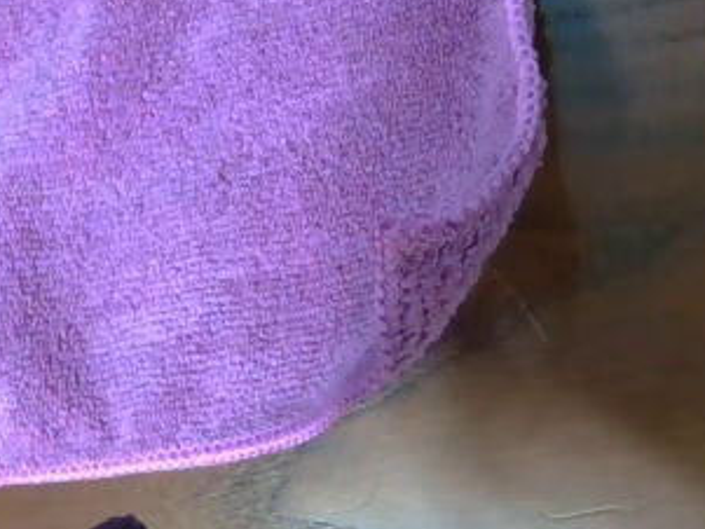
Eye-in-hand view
(1) Depth of the point at (382, 8) from the viewer? [centimetres] Round it. Digits only.
Solution: 16
(2) Looking at this photo, what's the depth of the point at (31, 361)? [centimetres] Round it. Digits only.
Solution: 18
(3) Is the point at (544, 246) at less than 8 centimeters from the camera? Reply YES or NO.
Solution: NO
(4) Estimate, in the real 3D scene, the distance from the point at (31, 361) to the point at (544, 246). [centimetres] Round it. Digits only.
Solution: 12
(5) Please report the distance between the lens and the point at (460, 506). [centimetres] Round it. Digits only.
Solution: 15
(6) What's the camera depth reading for the point at (640, 155)? [centimetres] Round it. Digits only.
Solution: 14
(7) Depth reading at the point at (300, 394)? [centimetres] Round it. Digits only.
Solution: 15
(8) Range to the point at (497, 392)? [centimetres] Round it. Digits only.
Solution: 15
